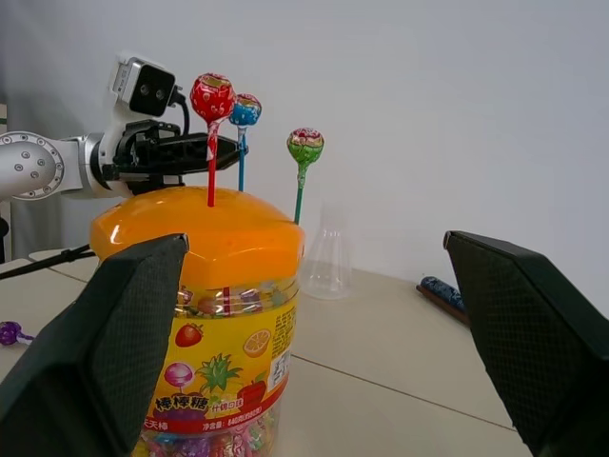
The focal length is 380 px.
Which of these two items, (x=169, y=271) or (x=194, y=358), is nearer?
(x=169, y=271)

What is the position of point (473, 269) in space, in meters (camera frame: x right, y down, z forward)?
(0.041, 0.010, 0.087)

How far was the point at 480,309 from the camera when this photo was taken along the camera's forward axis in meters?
0.083

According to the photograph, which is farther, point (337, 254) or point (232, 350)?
point (337, 254)

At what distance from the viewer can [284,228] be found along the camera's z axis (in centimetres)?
22.4

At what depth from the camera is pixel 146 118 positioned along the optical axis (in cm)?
31.1

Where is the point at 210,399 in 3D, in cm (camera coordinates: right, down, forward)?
(-5.0, 10.1, 21.8)

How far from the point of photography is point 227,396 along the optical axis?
22.1cm

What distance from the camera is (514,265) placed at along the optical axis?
0.233 ft

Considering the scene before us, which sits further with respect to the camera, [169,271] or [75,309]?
[169,271]

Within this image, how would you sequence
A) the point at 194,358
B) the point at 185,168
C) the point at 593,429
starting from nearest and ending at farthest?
the point at 593,429 → the point at 194,358 → the point at 185,168

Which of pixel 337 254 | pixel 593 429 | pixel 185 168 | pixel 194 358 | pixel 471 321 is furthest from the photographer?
pixel 337 254

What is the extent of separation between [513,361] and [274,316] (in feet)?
0.537

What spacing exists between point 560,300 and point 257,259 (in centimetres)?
15.8

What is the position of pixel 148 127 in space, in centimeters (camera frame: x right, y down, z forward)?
(-11.8, -7.8, 29.9)

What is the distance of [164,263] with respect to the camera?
8.4 cm

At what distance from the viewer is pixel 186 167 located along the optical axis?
0.291m

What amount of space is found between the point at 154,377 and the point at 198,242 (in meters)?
0.130

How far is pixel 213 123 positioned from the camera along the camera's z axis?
0.226 metres

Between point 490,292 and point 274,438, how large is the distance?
0.259 meters

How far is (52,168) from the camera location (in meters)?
0.330
